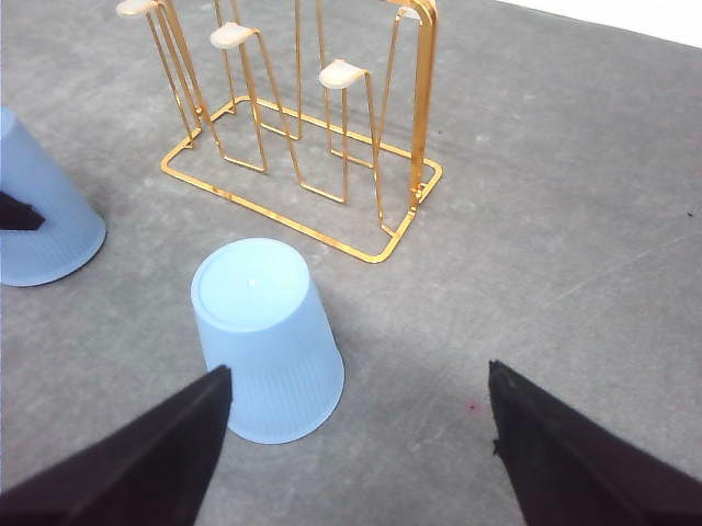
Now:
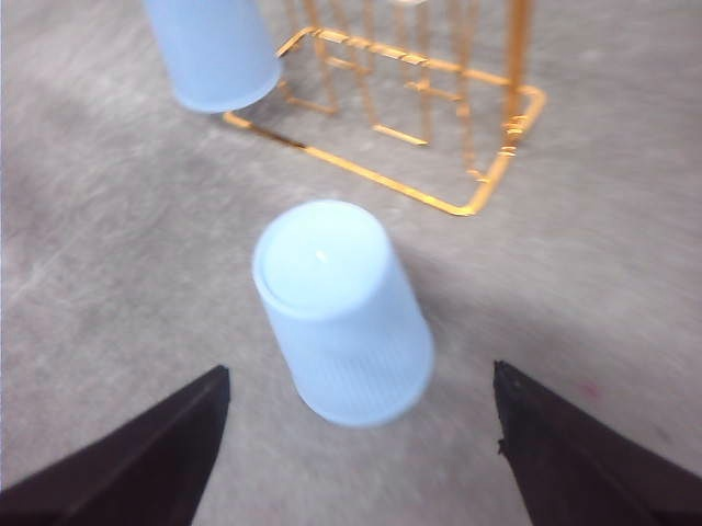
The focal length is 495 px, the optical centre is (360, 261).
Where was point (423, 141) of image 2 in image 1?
[343, 200]
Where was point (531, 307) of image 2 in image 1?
[428, 340]
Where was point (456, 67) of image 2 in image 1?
[372, 140]
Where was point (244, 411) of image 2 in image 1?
hidden
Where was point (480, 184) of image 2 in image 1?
[389, 237]
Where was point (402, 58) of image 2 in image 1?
[326, 129]
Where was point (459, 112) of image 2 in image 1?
[373, 177]
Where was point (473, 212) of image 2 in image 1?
[382, 259]
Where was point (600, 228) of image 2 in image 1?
[484, 276]
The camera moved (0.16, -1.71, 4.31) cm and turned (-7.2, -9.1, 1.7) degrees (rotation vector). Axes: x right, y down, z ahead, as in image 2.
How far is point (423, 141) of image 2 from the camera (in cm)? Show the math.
Match in image 1: (343, 200)
Lens distortion: small
Corrected for the turn = (343, 200) rotated by (7.2, 9.1, -1.7) degrees = (420, 134)
Parallax in y = 134 - 141 = -7 px, too small to triangulate
Estimated depth ≈ 36.5 cm
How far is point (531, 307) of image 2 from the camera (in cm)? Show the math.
Match in image 1: (428, 340)
Lens distortion: small
Corrected for the turn = (428, 340) rotated by (7.2, 9.1, -1.7) degrees = (511, 275)
Parallax in y = 275 - 307 = -32 px
Pixels from centre = 275 - 261 = 14 px
Depth = (focal length * move down - pixels from centre * move ahead) / parallax = (495 * (-1.71) - 14 * 4.31) / (-32) = (-846.45 - 60.34) / (-32) = -906.79 / (-32) = 28.3 cm
